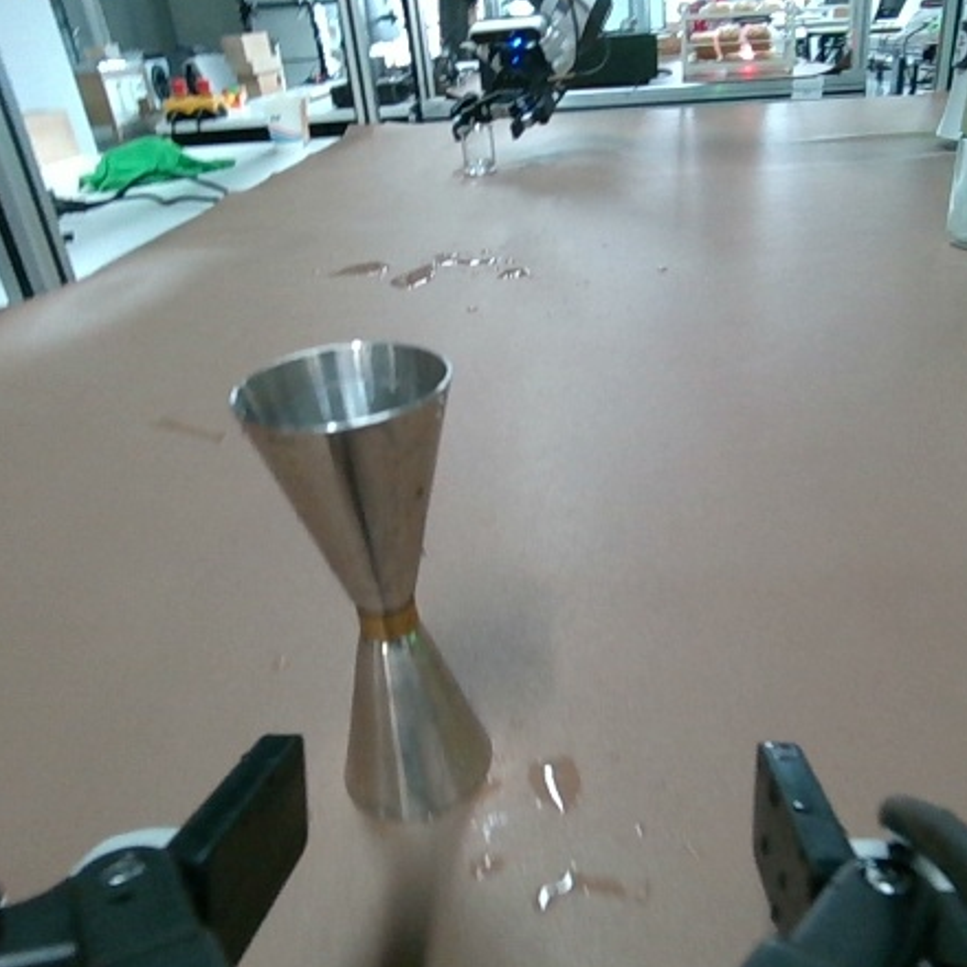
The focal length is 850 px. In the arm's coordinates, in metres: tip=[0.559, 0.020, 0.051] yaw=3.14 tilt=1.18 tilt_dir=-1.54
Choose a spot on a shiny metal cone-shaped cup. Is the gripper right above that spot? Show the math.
Shiny metal cone-shaped cup: at (339, 471)
Going straight down, the gripper lands at: (557, 958)
Gap right in the image ≈ -0.034 m
Gap up in the image ≈ 0.037 m
Image right, in the arm's axes = (cos(yaw), sin(yaw)) = (cos(3.14), sin(3.14)) = (-1.000, 0.002)
Image up, in the arm's axes = (-sin(yaw), cos(yaw)) = (-0.002, -1.000)
Move = gap right × image right + gap up × image up = -0.034 × (-1.000, 0.002) + 0.037 × (-0.002, -1.000) = (0.034, -0.037) m
Goal = tip + move = (0.559, 0.020) + (0.034, -0.037) = (0.593, -0.017) m
Distance to move = √(0.034² + (-0.037)²) = 0.050 m
Lined up (within 0.02 m)? 0.050 ≥ 0.02, so no
